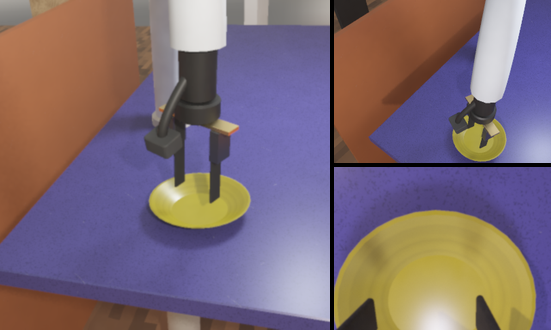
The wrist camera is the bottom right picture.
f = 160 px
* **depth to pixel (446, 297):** 143 mm.
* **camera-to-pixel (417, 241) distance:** 127 mm.
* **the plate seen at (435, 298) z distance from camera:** 143 mm.
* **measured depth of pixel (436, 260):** 138 mm.
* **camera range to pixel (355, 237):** 136 mm.
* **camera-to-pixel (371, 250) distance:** 119 mm.
